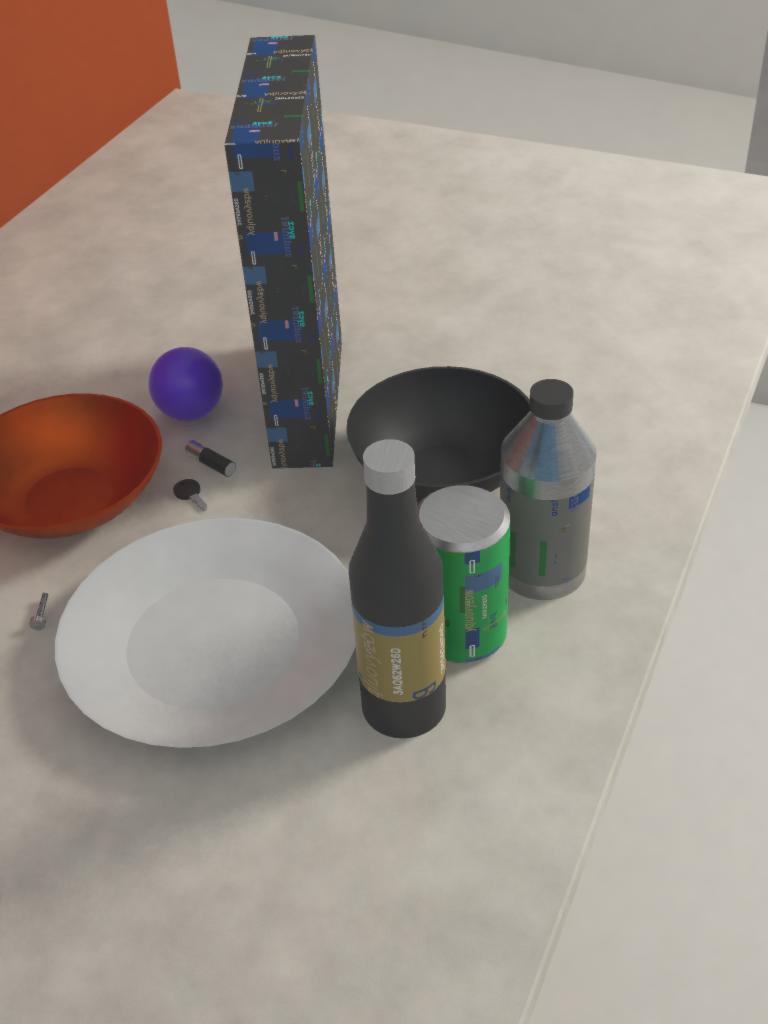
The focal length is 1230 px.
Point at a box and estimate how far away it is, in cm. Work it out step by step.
Location: (287, 246)
Edge pixels: (265, 37), (303, 467)
Apparent span = sqrt((303 - 265)^2 + (467 - 37)^2) = 432 px
True span ≈ 35.3 cm
Distance from the camera = focal length * true span / apparent span = 1230 * 35.3 / 432 = 100.5 cm
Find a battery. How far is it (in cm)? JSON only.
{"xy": [210, 458], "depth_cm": 106.3}
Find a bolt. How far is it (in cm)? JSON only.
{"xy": [39, 619], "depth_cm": 93.6}
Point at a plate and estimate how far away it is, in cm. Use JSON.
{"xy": [206, 633], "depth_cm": 92.6}
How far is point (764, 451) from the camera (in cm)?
232.5
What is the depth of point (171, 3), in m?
4.17
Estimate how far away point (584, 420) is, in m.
1.10
